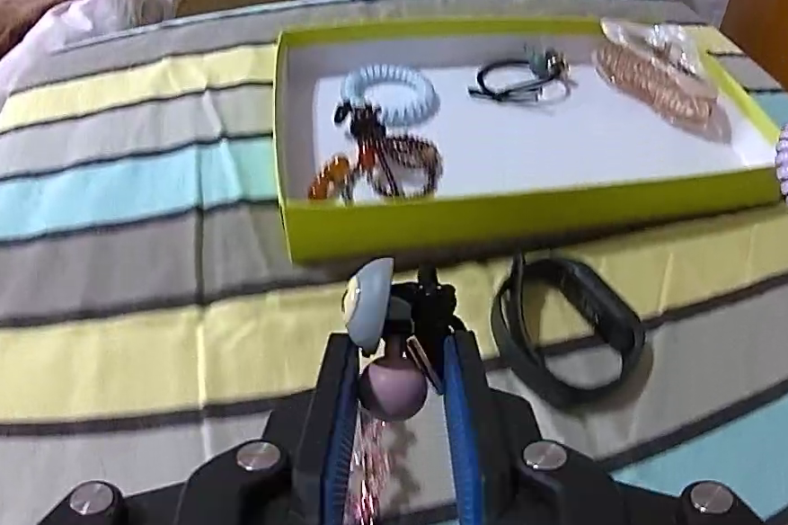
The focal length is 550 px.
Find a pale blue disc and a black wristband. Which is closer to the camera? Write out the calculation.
Pale blue disc: pixel (367, 302), depth ~ 11.3 cm
Black wristband: pixel (573, 334), depth ~ 21.2 cm
Compare the depths: 11.3 < 21.2
Closer to the camera: pale blue disc
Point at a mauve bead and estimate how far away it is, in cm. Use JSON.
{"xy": [394, 387], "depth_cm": 10.9}
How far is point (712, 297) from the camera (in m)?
0.226
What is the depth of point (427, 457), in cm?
17.6
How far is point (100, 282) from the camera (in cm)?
21.8
